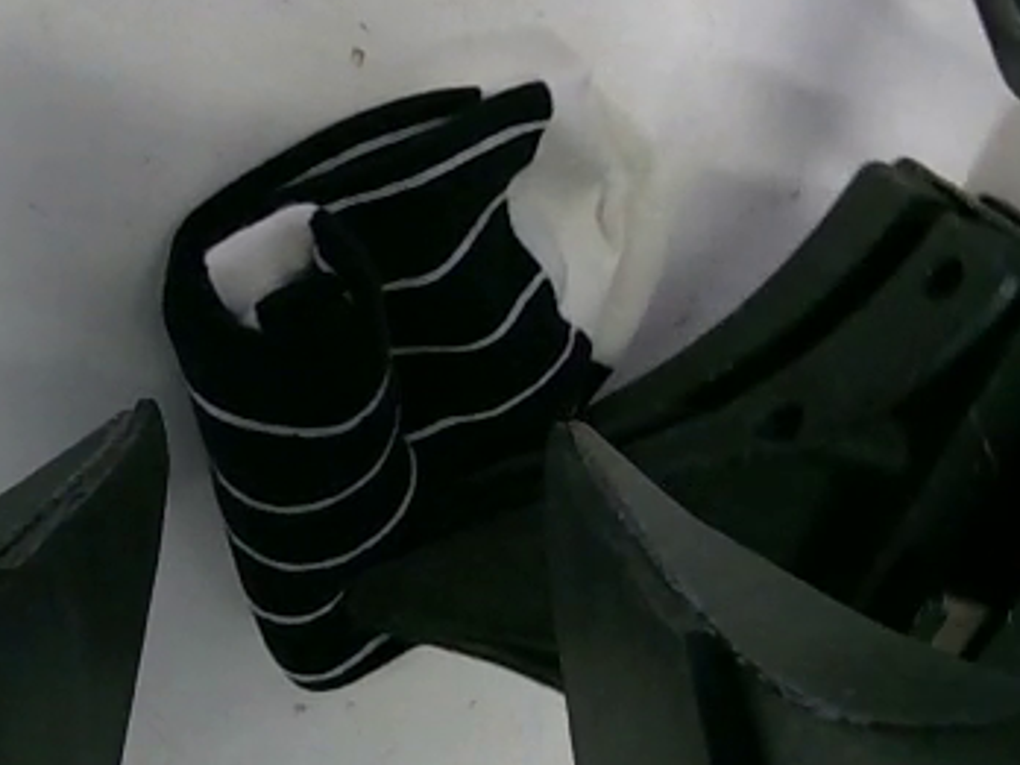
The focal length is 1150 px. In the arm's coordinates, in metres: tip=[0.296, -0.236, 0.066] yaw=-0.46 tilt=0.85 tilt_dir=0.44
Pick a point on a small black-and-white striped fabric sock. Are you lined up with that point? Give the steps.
Small black-and-white striped fabric sock: pixel (376, 335)
Going straight down, the gripper lands at: (215, 364)
Gap right in the picture: about 0.026 m
Gap up in the picture: about 0.003 m
Picture right, in the arm's axes = (cos(yaw), sin(yaw)) = (cos(-0.46), sin(-0.46)) = (0.896, -0.444)
Picture up, in the arm's axes = (-sin(yaw), cos(yaw)) = (0.444, 0.896)
Move = gap right * picture right + gap up * picture up = 0.026 * (0.896, -0.444) + 0.003 * (0.444, 0.896) = (0.025, -0.009) m
Target = tip + move = (0.296, -0.236) + (0.025, -0.009) = (0.321, -0.245) m
Distance to move = sqrt(0.025^2 + (-0.009)^2) = 0.027 m
Lined up (within 0.02 m)? 0.027 >= 0.02, so no
